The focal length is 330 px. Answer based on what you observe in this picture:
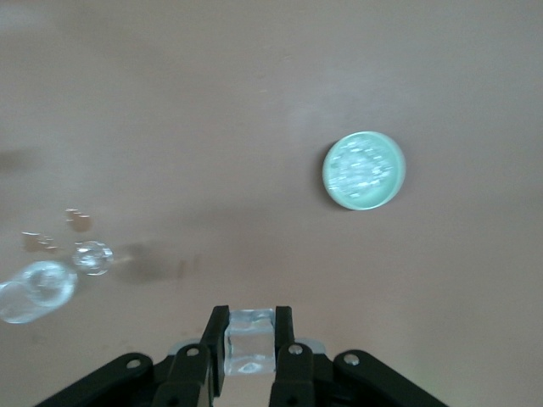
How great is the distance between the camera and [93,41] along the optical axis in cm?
57.9

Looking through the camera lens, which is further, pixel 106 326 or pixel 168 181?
pixel 106 326

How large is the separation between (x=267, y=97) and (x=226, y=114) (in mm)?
80

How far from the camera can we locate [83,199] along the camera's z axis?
0.624 meters

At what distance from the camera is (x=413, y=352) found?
0.674 metres

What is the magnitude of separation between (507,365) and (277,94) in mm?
725

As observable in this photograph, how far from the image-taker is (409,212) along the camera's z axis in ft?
2.054

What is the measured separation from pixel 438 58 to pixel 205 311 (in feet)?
2.123

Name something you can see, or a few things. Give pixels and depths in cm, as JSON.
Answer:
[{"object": "ice cube", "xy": [249, 341], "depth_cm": 14.7}]

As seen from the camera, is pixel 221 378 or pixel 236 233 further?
pixel 236 233

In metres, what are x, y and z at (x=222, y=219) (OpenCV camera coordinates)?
(-0.097, 0.027, 0.629)

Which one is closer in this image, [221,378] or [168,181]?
[221,378]

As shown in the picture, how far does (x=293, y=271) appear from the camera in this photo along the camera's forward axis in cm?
64.4

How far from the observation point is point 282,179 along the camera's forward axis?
617 millimetres

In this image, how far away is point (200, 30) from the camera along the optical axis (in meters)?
0.576

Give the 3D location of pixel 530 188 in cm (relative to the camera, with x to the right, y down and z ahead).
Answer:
(48.9, -3.1, 61.8)

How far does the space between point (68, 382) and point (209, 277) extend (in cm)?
38.5

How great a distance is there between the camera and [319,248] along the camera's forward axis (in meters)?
0.637
